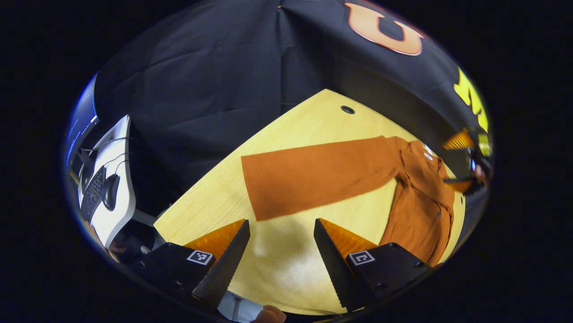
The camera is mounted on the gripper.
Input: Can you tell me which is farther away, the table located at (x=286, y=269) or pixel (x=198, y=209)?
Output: Pixel (x=198, y=209)
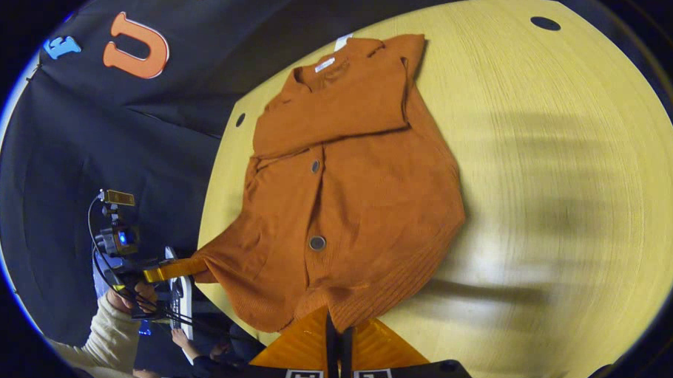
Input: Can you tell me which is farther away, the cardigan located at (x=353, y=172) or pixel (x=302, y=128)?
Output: Pixel (x=302, y=128)
